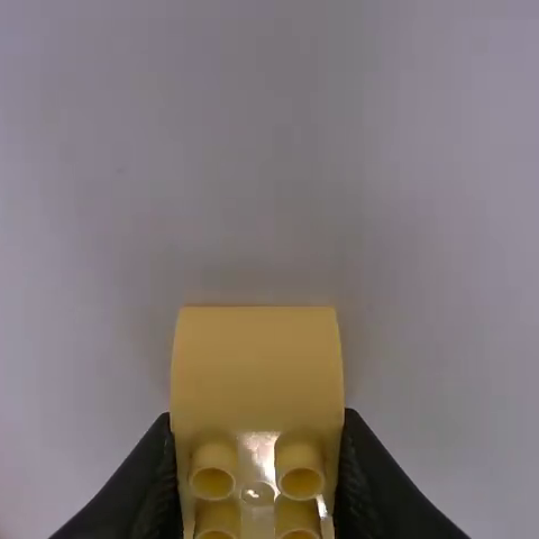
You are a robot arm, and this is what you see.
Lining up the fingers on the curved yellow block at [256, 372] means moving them 0.1 cm left and 2.2 cm up.
